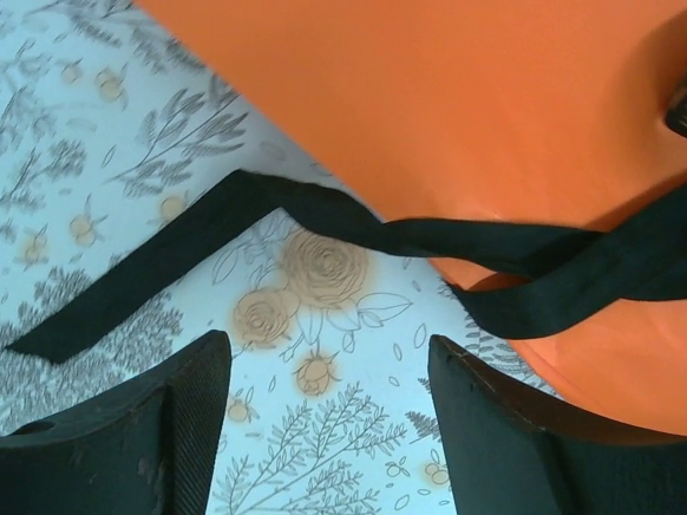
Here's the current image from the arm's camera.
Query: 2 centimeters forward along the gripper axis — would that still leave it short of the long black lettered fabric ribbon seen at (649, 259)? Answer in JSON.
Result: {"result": true}
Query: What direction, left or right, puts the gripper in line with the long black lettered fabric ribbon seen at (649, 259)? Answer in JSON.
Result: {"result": "right"}
